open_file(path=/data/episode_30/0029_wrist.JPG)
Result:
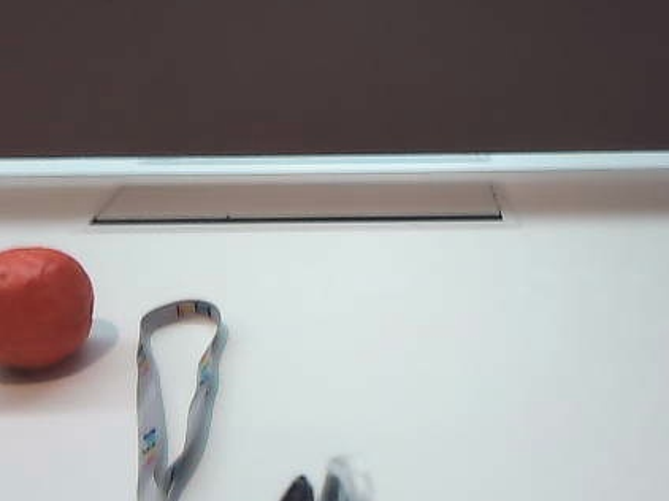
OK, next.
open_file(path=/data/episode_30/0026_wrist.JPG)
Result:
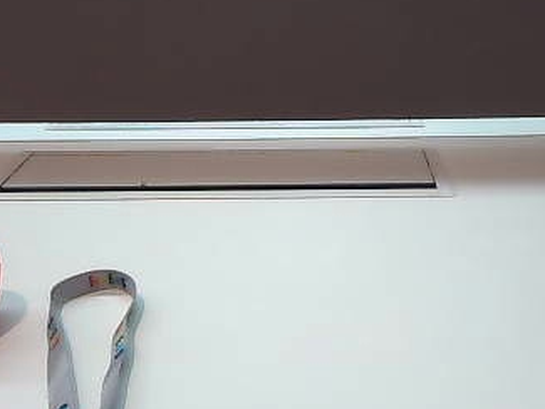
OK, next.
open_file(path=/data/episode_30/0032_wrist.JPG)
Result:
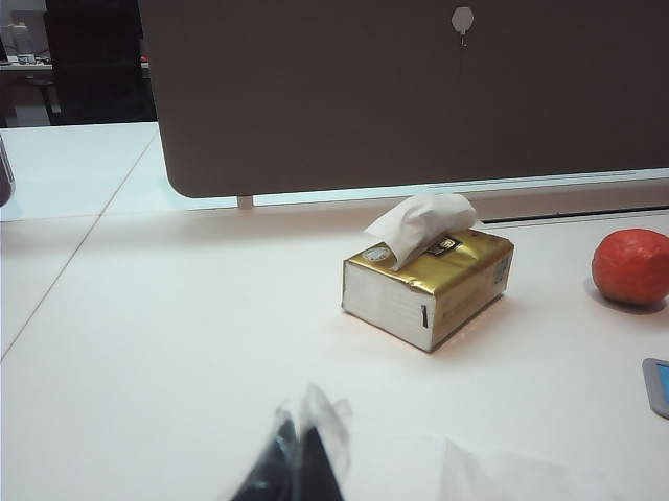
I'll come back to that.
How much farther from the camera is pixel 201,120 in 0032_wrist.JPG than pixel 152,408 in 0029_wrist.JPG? 8.5 inches.
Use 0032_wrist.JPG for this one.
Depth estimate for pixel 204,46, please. 23.0 inches.
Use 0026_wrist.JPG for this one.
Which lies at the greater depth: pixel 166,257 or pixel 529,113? Pixel 529,113.
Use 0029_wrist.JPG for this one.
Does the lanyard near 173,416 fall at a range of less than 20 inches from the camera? Yes.
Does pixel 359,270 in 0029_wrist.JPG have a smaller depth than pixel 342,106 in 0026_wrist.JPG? Yes.
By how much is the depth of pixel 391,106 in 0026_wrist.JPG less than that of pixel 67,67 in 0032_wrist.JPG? 61.6 inches.
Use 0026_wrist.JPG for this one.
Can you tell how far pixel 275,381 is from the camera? 15.6 inches.
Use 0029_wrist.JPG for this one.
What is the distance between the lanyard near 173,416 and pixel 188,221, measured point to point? 11.3 inches.
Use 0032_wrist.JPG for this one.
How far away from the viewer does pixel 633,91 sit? 28.4 inches.
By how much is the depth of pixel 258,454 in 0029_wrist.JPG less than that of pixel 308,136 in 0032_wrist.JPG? 11.2 inches.
